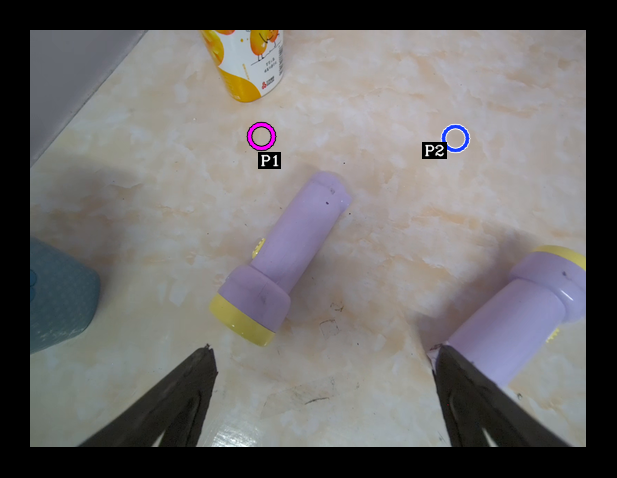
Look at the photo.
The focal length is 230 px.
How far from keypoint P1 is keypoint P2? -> 7.6 inches
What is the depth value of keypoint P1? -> 8.9 inches
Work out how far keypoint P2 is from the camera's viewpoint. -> 8.8 inches
